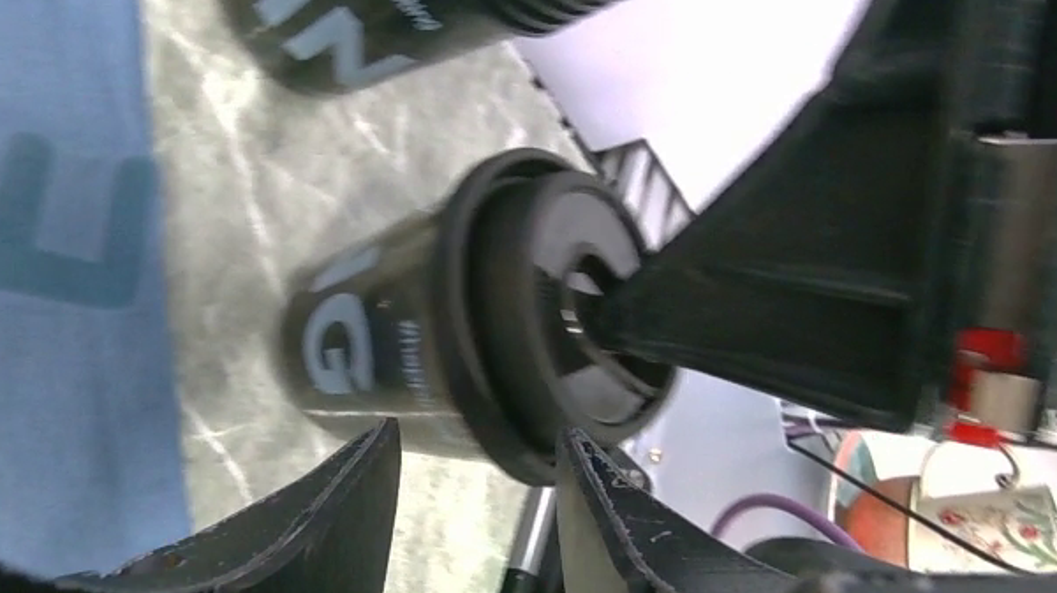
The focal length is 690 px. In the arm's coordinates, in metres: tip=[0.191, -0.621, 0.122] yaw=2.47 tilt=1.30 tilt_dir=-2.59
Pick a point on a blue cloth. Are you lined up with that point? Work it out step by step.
Blue cloth: at (60, 426)
Spot straight below the gripper: (235, 465)
Error right in the image ≈ -0.050 m
Error up in the image ≈ 0.005 m
Image right, in the arm's axes = (cos(yaw), sin(yaw)) = (cos(2.47), sin(2.47)) = (-0.783, 0.622)
Image up, in the arm's axes = (-sin(yaw), cos(yaw)) = (-0.622, -0.783)
Move = error right × image right + error up × image up = -0.050 × (-0.783, 0.622) + 0.005 × (-0.622, -0.783) = (0.036, -0.035) m
Target = tip + move = (0.191, -0.621) + (0.036, -0.035) = (0.227, -0.656) m
Length of the move = √(0.036² + (-0.035)²) = 0.050 m
Lined up (within 0.02 m)? 0.050 ≥ 0.02, so no
